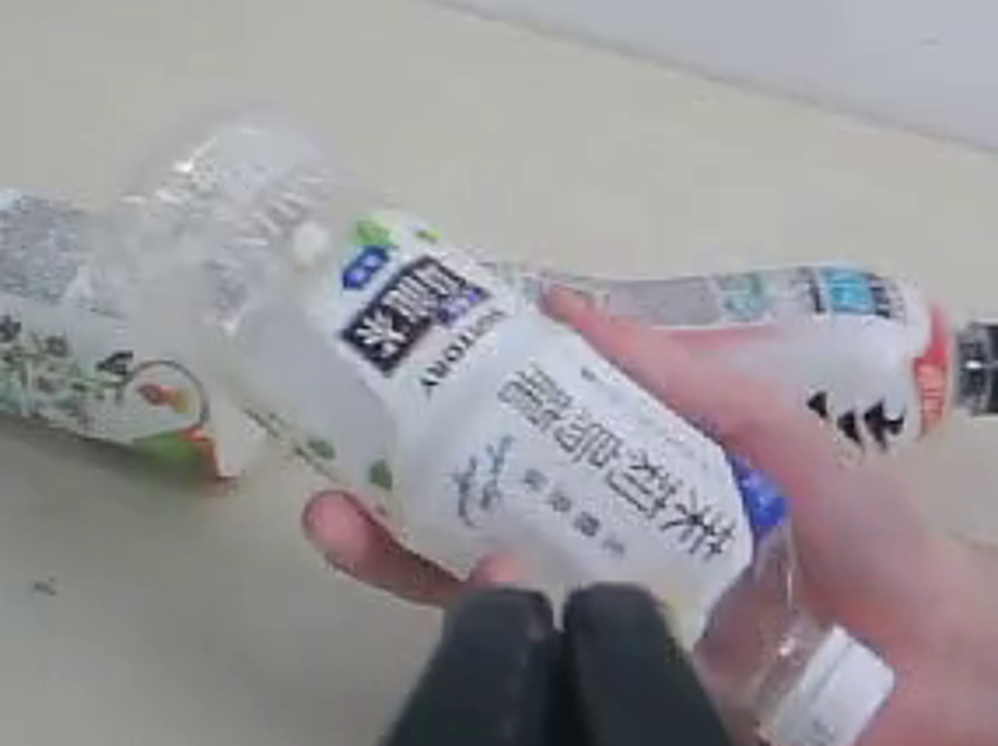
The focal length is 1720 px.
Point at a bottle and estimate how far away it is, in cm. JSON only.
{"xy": [323, 302], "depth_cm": 34.3}
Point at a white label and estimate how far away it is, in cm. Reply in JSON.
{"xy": [19, 337], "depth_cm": 54.1}
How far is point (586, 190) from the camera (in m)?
0.70
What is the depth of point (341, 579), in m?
0.53
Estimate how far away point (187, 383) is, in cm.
52.7
